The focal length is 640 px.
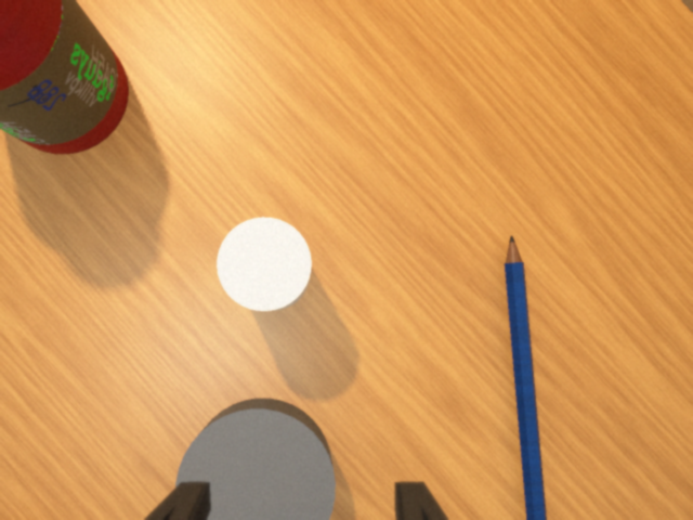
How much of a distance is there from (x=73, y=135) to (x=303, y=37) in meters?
0.094

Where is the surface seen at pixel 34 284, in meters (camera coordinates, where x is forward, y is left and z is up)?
(0.239, 0.116, -0.009)

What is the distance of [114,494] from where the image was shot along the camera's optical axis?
0.235 meters

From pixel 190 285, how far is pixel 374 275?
0.229ft

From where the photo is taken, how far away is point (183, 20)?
25.0 centimetres

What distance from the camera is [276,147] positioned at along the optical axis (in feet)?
0.815

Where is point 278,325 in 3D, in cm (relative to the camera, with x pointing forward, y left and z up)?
(24.3, 2.6, -2.5)

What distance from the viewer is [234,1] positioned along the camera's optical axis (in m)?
0.252

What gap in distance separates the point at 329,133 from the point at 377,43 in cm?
4.1

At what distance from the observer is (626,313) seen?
25.2 centimetres

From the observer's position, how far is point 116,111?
237mm

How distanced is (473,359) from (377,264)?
0.052m

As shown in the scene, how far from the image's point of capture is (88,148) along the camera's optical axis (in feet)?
0.798

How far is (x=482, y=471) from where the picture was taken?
0.801ft
